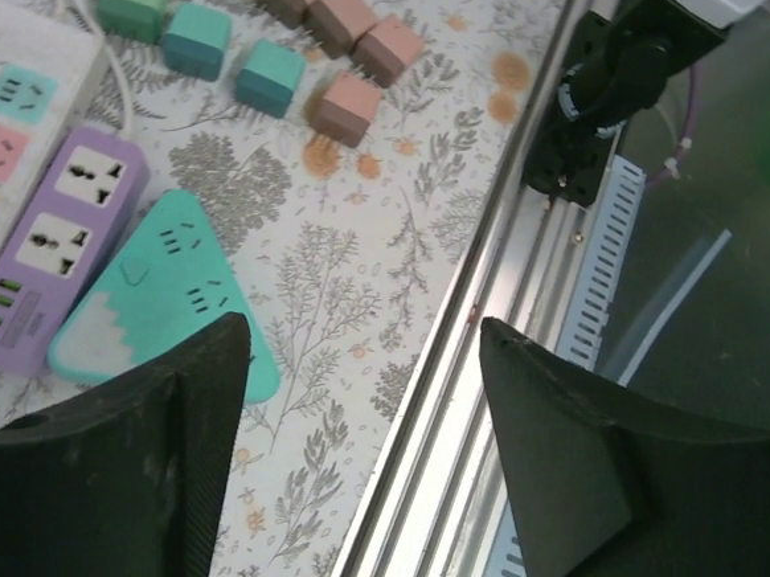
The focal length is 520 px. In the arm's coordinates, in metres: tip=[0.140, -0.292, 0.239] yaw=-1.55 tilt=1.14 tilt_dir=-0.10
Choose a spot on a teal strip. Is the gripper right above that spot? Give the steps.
Teal strip: at (159, 319)
Going straight down, the gripper lands at: (285, 368)
Error right in the picture ≈ -0.080 m
Error up in the picture ≈ 0.026 m
Picture right, in the arm's axes = (cos(yaw), sin(yaw)) = (cos(-1.55), sin(-1.55)) = (0.021, -1.000)
Picture up, in the arm's axes = (-sin(yaw), cos(yaw)) = (1.000, 0.021)
Move = error right × picture right + error up × picture up = -0.080 × (0.021, -1.000) + 0.026 × (1.000, 0.021) = (0.024, 0.081) m
Goal = tip + move = (0.140, -0.292) + (0.024, 0.081) = (0.164, -0.211) m
Length of the move = √(0.024² + 0.081²) = 0.084 m
Lined up (within 0.02 m)? 0.084 ≥ 0.02, so no
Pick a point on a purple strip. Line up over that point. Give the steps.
Purple strip: at (53, 240)
Going straight down, the gripper lands at: (285, 368)
Error right in the picture ≈ -0.149 m
Error up in the picture ≈ 0.073 m
Picture right, in the arm's axes = (cos(yaw), sin(yaw)) = (cos(-1.55), sin(-1.55)) = (0.021, -1.000)
Picture up, in the arm's axes = (-sin(yaw), cos(yaw)) = (1.000, 0.021)
Move = error right × picture right + error up × picture up = -0.149 × (0.021, -1.000) + 0.073 × (1.000, 0.021) = (0.070, 0.151) m
Goal = tip + move = (0.140, -0.292) + (0.070, 0.151) = (0.210, -0.141) m
Length of the move = √(0.070² + 0.151²) = 0.166 m
Lined up to begin with (within 0.02 m)? 0.166 ≥ 0.02, so no
